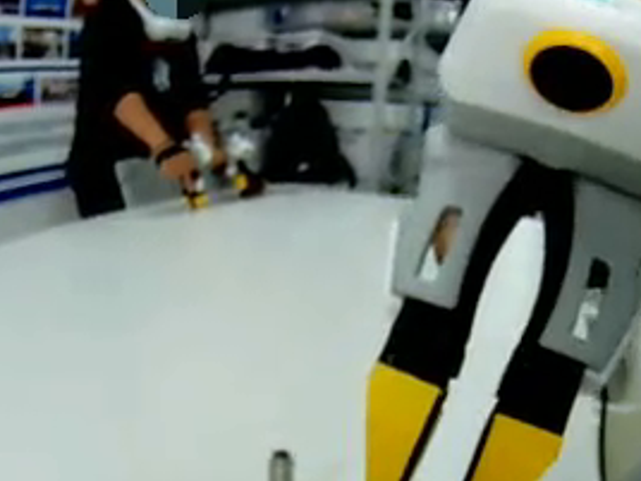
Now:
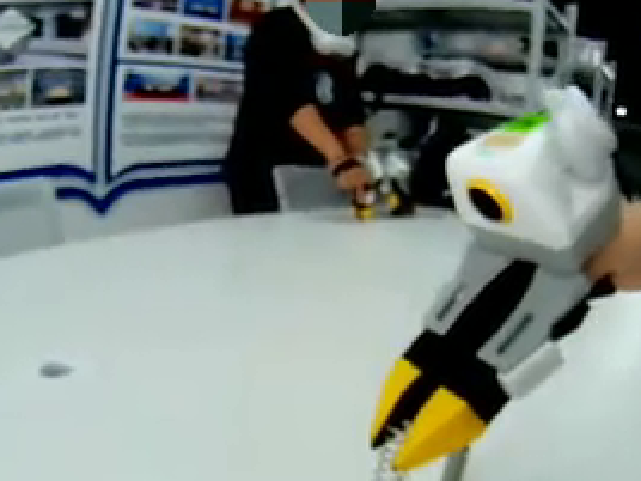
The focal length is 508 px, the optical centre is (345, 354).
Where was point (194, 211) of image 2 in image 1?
[43, 221]
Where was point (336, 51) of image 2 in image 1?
[169, 36]
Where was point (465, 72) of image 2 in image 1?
[313, 43]
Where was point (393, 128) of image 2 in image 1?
[244, 107]
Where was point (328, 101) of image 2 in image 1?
[165, 88]
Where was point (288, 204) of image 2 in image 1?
[132, 201]
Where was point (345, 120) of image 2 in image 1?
[185, 106]
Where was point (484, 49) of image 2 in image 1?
[334, 18]
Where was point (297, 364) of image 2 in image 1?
[126, 379]
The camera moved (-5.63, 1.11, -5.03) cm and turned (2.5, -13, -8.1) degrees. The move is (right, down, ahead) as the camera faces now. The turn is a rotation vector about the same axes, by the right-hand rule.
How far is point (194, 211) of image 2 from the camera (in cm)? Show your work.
In image 1: (43, 221)
Lens distortion: too large to triangulate
Depth by eye ≈ 254.2 cm
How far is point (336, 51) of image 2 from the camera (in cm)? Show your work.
In image 1: (169, 36)
Lens distortion: too large to triangulate
Depth by eye ≈ 136.5 cm
